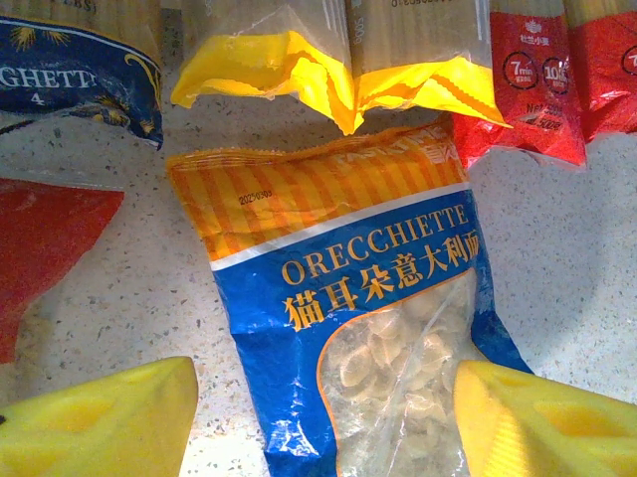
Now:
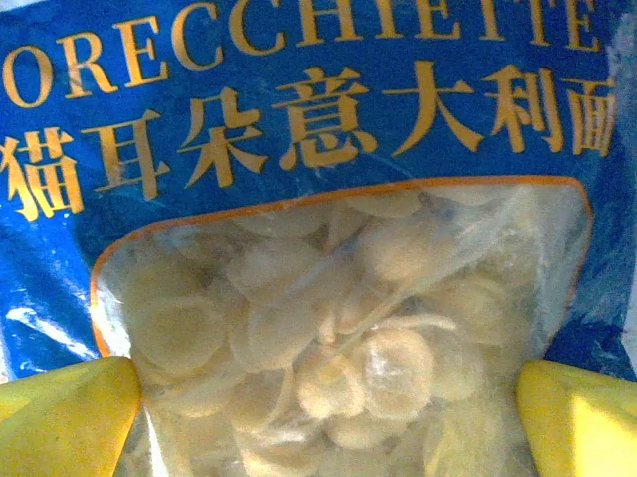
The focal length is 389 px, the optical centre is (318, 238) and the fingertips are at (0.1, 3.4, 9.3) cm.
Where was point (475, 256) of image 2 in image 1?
[448, 301]
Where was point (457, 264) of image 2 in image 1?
[444, 306]
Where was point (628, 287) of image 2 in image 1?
[491, 295]
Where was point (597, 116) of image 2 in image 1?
[473, 243]
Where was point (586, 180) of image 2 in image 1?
[474, 265]
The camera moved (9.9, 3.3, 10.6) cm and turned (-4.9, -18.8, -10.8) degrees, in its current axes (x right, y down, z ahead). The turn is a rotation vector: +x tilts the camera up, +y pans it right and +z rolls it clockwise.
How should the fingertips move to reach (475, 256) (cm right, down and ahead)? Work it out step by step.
Same point in image 1: (448, 301)
Lens distortion: small
Corrected for the turn = (448, 301) rotated by (4.9, 18.8, 10.8) degrees = (595, 316)
Disparity in x = 595 - 475 = 120 px
Pixels from centre = 595 - 318 = 277 px
Depth = (focal length * move right - pixels from centre * move ahead) / disparity = (389 * 9.9 - 277 * 10.6) / 120 = (3851.1 - 2936.2) / 120 = 914.9 / 120 = 7.6 cm
Right of the camera = (x - centre x) * depth / focal length = (475 - 318) * 7.6 / 389 = 3.1 cm
Down from the camera = (y - centre y) * depth / focal length = (256 - 238) * 7.6 / 389 = 0.4 cm
From the fingertips = (right, down, depth) - fingertips = (3.1, 0.4, 7.6) - (0.1, 3.4, 9.3) = (3.0, -3.0, -1.7) cm
Is that point where the fingertips would close? no
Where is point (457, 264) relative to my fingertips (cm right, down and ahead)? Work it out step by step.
Same point in image 1: (444, 306)
Lens distortion: small
Corrected for the turn = (444, 306) rotated by (4.9, 18.8, 10.8) degrees = (588, 320)
Disparity in x = 588 - 457 = 131 px
Pixels from centre = 588 - 318 = 270 px
Depth = (focal length * move right - pixels from centre * move ahead) / disparity = (389 * 9.9 - 270 * 10.6) / 131 = (3851.1 - 2862) / 131 = 989.1 / 131 = 7.6 cm
Right of the camera = (x - centre x) * depth / focal length = (457 - 318) * 7.6 / 389 = 2.7 cm
Down from the camera = (y - centre y) * depth / focal length = (264 - 238) * 7.6 / 389 = 0.5 cm
From the fingertips = (right, down, depth) - fingertips = (2.7, 0.5, 7.6) - (0.1, 3.4, 9.3) = (2.6, -2.9, -1.7) cm
Is that point where the fingertips would close? no
